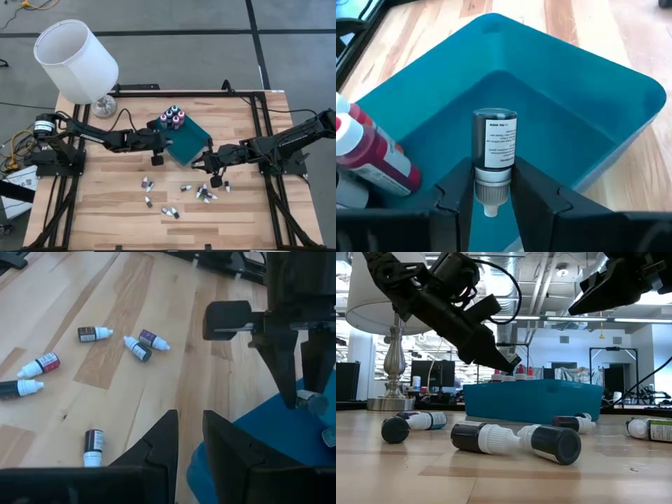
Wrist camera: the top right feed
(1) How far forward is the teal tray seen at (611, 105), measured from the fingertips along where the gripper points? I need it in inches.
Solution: 2.9 inches from the fingertips.
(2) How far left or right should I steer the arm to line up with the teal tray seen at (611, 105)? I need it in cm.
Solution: Looks like 9.7 centimetres right.
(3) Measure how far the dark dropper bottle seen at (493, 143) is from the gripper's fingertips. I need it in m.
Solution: 0.024 metres, roughly.
